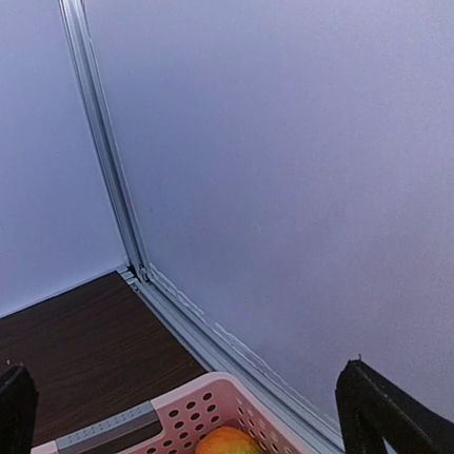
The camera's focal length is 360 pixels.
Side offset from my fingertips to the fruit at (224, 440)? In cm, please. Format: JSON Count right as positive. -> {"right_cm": 2.9}
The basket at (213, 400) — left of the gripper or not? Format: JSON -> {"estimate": false}
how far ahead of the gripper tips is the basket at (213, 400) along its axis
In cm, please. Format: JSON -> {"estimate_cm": 10.1}
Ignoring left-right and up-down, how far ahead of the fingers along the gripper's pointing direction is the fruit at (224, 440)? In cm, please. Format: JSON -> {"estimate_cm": 6.6}
